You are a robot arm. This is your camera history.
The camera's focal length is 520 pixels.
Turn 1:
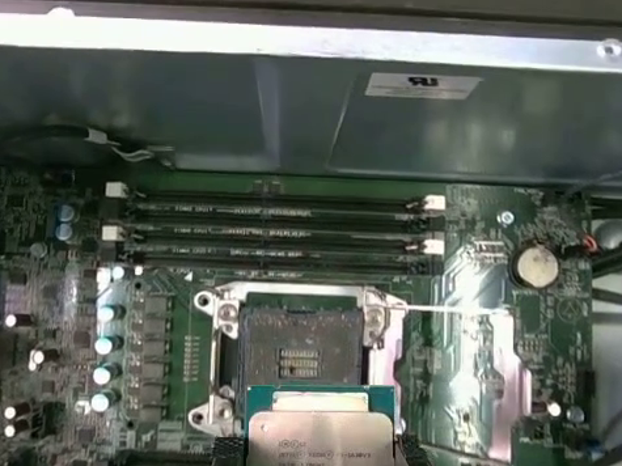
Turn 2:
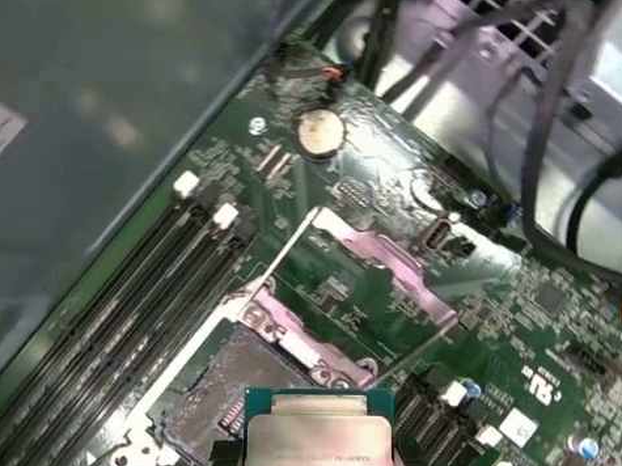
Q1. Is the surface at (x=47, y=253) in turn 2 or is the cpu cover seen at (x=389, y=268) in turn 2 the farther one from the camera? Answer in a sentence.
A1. Of the pair the surface at (x=47, y=253) in turn 2 and the cpu cover seen at (x=389, y=268) in turn 2, the one farther out is the cpu cover seen at (x=389, y=268) in turn 2.

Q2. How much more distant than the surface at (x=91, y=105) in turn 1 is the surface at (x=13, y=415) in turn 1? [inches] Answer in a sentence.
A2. The camera's distance to the surface at (x=13, y=415) in turn 1 is greater than its distance to the surface at (x=91, y=105) in turn 1 by 2.0 in.

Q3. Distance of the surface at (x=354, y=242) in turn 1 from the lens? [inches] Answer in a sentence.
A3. From the lens, the surface at (x=354, y=242) in turn 1 is about 10.0 in away.

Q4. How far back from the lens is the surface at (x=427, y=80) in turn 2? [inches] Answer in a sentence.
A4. The surface at (x=427, y=80) in turn 2 has a depth from the camera of 9.9 in.

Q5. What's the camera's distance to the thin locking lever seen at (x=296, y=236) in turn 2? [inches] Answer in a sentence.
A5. The camera sees the thin locking lever seen at (x=296, y=236) in turn 2 at a depth of 8.7 in.

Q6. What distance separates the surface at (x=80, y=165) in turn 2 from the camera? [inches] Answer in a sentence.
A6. The distance from the camera to the surface at (x=80, y=165) in turn 2 is 6.2 in.

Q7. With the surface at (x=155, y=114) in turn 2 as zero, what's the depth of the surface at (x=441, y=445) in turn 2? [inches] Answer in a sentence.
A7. With the surface at (x=155, y=114) in turn 2 set to zero depth, the surface at (x=441, y=445) in turn 2 sits at 1.3 in.

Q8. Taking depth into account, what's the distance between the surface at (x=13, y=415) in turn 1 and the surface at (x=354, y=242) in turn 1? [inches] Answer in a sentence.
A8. The surface at (x=13, y=415) in turn 1 and the surface at (x=354, y=242) in turn 1 sit about 6.9 in from each other.

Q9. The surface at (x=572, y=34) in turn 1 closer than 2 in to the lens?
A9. No

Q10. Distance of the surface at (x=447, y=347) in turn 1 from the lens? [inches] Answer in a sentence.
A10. From where the picture was taken, the surface at (x=447, y=347) in turn 1 is about 9.9 in away.

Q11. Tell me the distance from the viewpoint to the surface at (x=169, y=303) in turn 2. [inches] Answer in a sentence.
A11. In camera coordinates, the surface at (x=169, y=303) in turn 2 has a depth of 8.5 in.

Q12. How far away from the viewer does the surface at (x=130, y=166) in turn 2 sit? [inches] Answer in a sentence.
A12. The camera sees the surface at (x=130, y=166) in turn 2 at a depth of 7.5 in.

